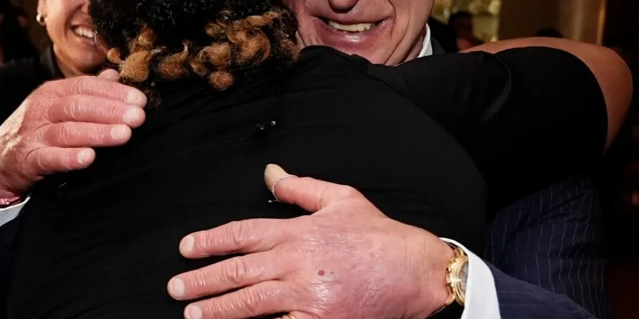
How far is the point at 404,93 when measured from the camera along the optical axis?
1.28 metres

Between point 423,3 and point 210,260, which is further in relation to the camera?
point 423,3

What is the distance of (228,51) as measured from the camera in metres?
1.19

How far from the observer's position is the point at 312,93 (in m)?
1.23

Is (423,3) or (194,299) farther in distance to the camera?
(423,3)

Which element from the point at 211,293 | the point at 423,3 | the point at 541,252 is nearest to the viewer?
the point at 211,293

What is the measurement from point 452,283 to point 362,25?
27.1 inches

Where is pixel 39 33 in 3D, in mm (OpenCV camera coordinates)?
(-2986, -1342, 12321)

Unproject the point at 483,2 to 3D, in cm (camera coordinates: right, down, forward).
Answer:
(212, -204, 1548)

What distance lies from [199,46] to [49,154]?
0.64 feet

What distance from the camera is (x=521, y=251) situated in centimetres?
154

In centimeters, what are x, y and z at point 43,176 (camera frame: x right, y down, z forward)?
(-30, 2, 128)

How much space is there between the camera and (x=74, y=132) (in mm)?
1212

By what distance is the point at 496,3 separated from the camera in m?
15.4

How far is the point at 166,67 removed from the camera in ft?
3.96

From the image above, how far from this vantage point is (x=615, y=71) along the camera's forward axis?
1.52 m

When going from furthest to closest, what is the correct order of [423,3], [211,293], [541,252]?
1. [423,3]
2. [541,252]
3. [211,293]

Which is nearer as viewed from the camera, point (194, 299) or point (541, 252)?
point (194, 299)

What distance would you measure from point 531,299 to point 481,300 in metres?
0.08

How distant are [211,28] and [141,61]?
0.08 m

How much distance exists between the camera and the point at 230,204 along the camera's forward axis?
1.19 metres

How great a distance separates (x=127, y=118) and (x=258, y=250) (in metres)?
0.19

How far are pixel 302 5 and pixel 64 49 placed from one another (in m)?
1.13
